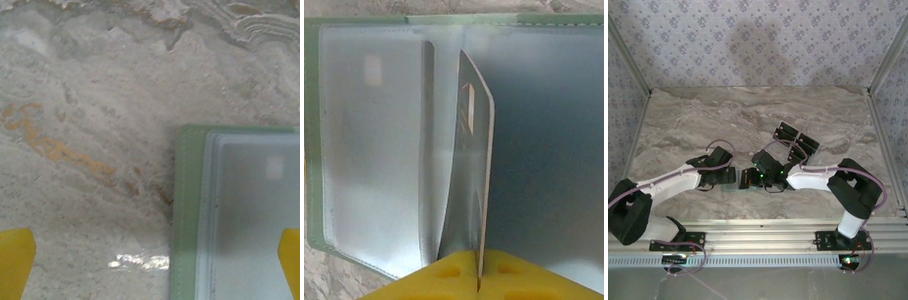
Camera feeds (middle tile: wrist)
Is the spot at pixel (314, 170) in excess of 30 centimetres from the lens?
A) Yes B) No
B) No
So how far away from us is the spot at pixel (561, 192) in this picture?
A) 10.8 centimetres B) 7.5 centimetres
A) 10.8 centimetres
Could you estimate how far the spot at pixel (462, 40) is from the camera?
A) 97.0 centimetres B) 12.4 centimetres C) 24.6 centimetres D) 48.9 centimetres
B) 12.4 centimetres
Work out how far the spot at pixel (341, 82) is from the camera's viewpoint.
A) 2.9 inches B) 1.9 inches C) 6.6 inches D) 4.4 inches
C) 6.6 inches
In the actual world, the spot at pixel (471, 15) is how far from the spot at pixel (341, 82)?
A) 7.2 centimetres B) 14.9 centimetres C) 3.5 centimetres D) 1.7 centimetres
A) 7.2 centimetres
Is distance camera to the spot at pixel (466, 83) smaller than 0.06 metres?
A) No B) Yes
A) No
